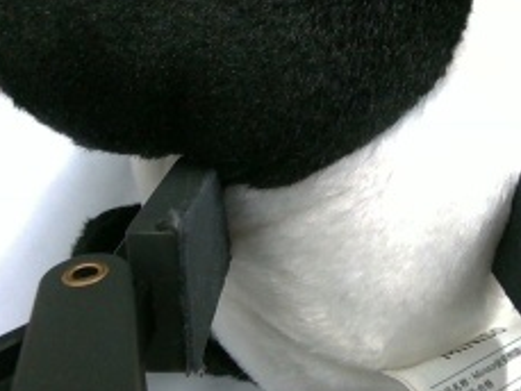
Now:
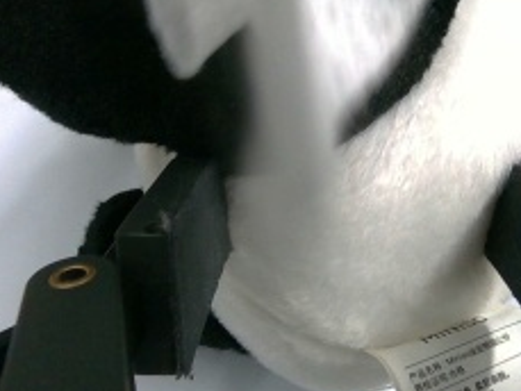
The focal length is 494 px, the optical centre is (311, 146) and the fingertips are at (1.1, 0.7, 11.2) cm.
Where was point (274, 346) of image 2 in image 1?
[282, 369]
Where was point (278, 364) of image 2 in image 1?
[285, 390]
